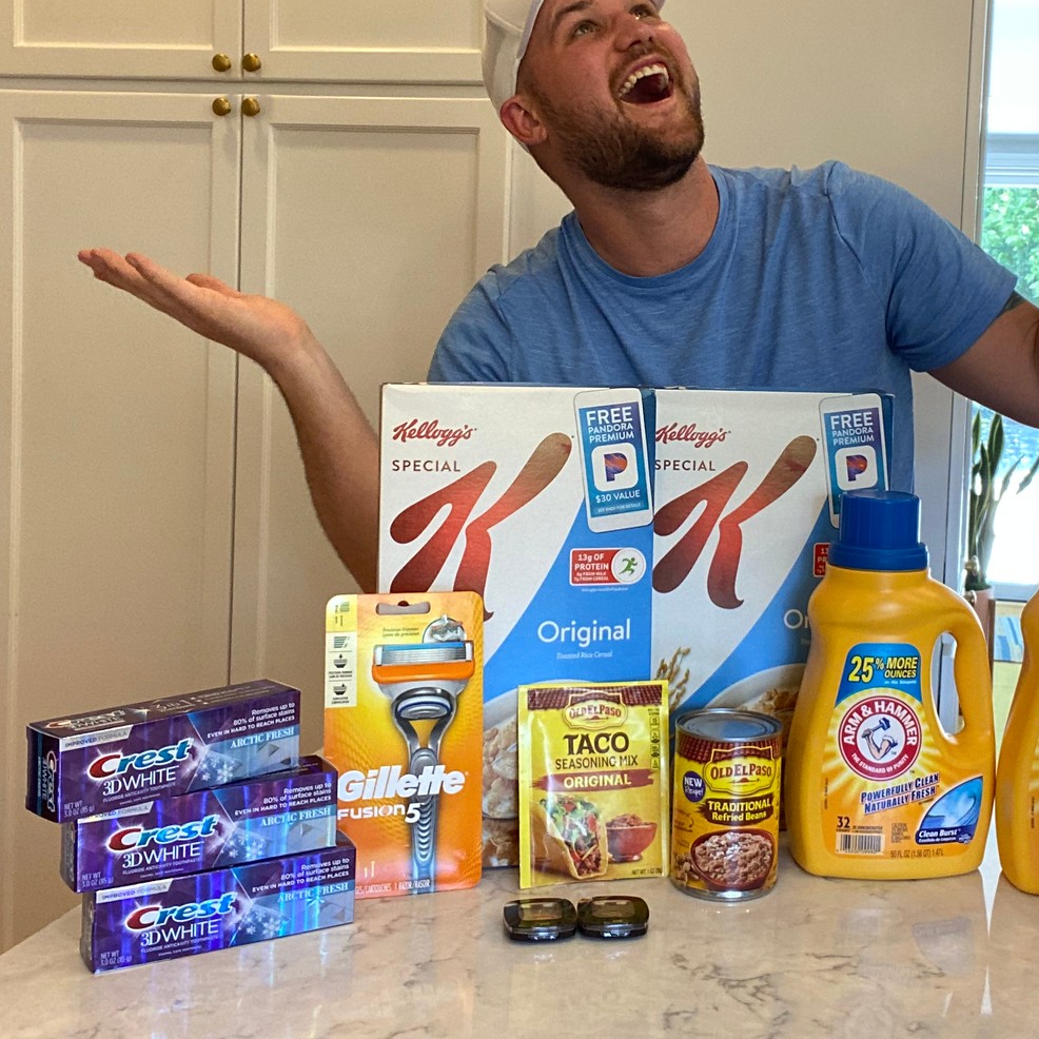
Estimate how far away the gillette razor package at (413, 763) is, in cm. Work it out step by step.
Edge pixels: (403, 593), (403, 894)
Real size: about 19.1 cm
Apparent size = 894 - 593 = 301 px
Focal length: about 1360 px
Depth = focal length * real size / apparent size = 1360 * 19.1 / 301 = 86.3 cm
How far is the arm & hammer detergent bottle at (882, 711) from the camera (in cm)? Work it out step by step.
Edge pixels: (891, 490), (889, 880)
Real size: about 25.8 cm
Apparent size = sqrt((891 - 889)^2 + (880 - 490)^2) = 390 px
Depth = focal length * real size / apparent size = 1360 * 25.8 / 390 = 90.0 cm
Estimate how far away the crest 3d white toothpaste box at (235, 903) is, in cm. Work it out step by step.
Edge pixels: (80, 941), (355, 877)
Real size: about 16.4 cm
Apparent size = sqrt((355 - 80)^2 + (941 - 877)^2) = 282 px
Depth = focal length * real size / apparent size = 1360 * 16.4 / 282 = 79.1 cm
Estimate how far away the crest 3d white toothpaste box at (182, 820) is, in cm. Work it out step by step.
Edge pixels: (62, 859), (336, 798)
Real size: about 16.4 cm
Apparent size = sqrt((336 - 62)^2 + (859 - 798)^2) = 281 px
Depth = focal length * real size / apparent size = 1360 * 16.4 / 281 = 79.4 cm
